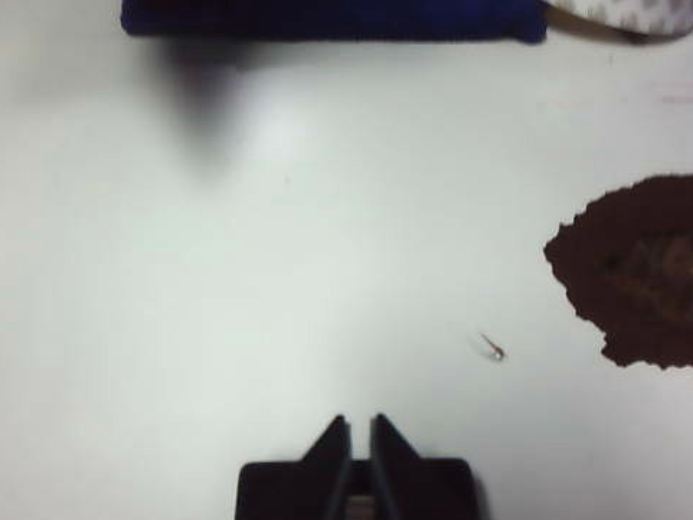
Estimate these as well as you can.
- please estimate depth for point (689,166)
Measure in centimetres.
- 24.4 cm
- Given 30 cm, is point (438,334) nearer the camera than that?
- yes
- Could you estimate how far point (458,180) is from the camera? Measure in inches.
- 9.2 in
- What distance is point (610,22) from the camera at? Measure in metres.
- 0.296 m
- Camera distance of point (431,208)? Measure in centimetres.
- 22.4 cm
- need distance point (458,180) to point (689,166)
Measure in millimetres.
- 88 mm
